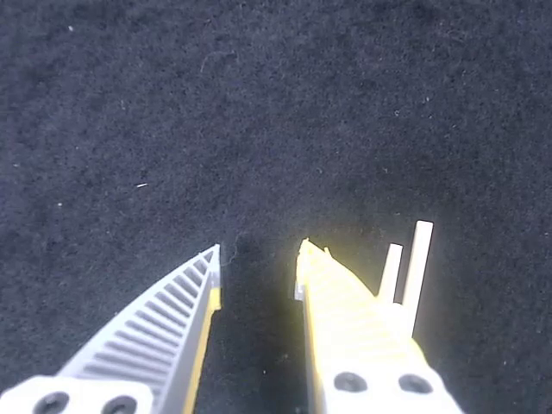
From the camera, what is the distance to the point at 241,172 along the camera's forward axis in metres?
0.136

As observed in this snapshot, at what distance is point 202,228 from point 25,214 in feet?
0.183

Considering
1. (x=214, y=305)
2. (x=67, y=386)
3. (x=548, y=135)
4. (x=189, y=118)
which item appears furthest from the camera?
(x=548, y=135)

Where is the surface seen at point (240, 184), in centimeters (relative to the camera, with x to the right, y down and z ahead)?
(-0.9, -0.6, 13.6)

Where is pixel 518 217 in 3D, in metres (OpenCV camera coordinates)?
(0.100, 0.006, 0.156)

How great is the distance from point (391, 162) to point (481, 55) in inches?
2.16

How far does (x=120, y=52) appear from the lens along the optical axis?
0.419 feet

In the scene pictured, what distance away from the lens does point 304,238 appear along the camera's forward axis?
0.462ft

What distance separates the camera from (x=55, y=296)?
12.8 cm

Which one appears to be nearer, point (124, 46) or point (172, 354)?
point (172, 354)

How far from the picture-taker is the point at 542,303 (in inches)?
6.26

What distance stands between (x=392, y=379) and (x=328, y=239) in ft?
0.232

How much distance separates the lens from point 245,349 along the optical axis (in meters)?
0.139

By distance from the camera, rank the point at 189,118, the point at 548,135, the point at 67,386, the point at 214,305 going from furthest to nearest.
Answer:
the point at 548,135, the point at 189,118, the point at 214,305, the point at 67,386

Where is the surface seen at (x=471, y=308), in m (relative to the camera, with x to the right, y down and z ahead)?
(0.080, 0.041, 0.154)

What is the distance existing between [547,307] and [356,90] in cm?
11.8

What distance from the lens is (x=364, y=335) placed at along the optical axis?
8.9cm

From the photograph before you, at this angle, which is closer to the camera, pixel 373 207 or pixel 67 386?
pixel 67 386

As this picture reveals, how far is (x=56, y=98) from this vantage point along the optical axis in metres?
0.125

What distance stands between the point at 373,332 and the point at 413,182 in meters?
0.075

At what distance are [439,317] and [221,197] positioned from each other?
0.096 m

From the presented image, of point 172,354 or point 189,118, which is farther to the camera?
point 189,118

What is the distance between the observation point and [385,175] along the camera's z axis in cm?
14.5
